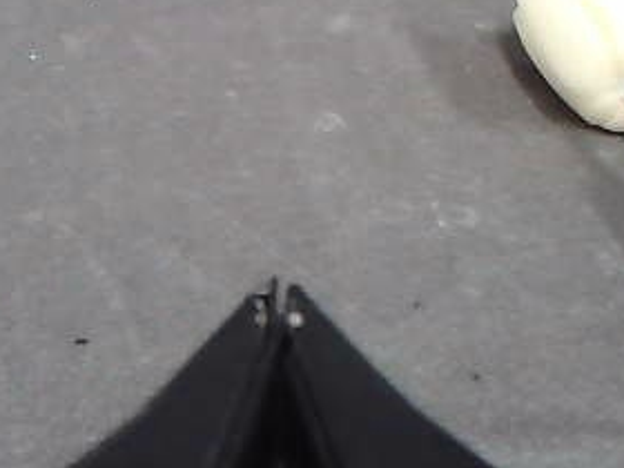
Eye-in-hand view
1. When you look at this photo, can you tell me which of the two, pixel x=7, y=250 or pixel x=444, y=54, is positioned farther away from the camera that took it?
pixel x=444, y=54
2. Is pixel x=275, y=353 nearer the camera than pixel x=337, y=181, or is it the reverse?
pixel x=275, y=353
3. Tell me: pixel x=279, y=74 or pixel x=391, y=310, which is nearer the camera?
pixel x=391, y=310
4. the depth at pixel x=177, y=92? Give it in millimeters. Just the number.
410
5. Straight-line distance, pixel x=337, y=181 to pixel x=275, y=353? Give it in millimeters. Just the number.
253
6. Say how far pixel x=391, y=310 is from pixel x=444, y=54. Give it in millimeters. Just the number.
165
